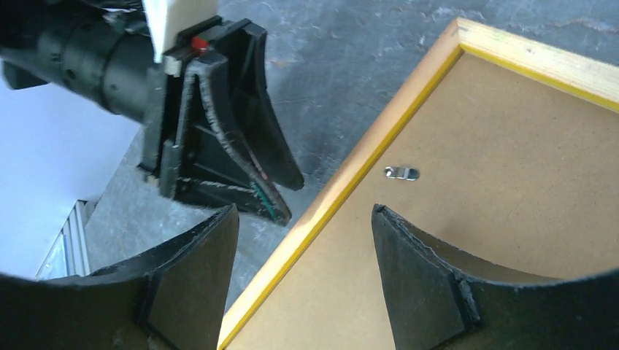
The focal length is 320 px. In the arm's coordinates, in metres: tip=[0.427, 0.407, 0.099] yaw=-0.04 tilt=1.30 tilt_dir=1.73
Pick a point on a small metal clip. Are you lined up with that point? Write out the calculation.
Small metal clip: pixel (394, 171)
Where the gripper would land if it went straight down: (375, 234)
Offset right in the picture ≈ 0.019 m
Offset up in the picture ≈ 0.039 m
Picture right, in the arm's axes = (cos(yaw), sin(yaw)) = (cos(-0.04), sin(-0.04)) = (0.999, -0.040)
Picture up, in the arm's axes = (-sin(yaw), cos(yaw)) = (0.040, 0.999)
Move = offset right × picture right + offset up × picture up = 0.019 × (0.999, -0.040) + 0.039 × (0.040, 0.999) = (0.021, 0.038) m
Target = tip + move = (0.427, 0.407) + (0.021, 0.038) = (0.448, 0.445) m
Distance to move = √(0.021² + 0.038²) = 0.043 m
Lined up (within 0.02 m)? 0.043 ≥ 0.02, so no
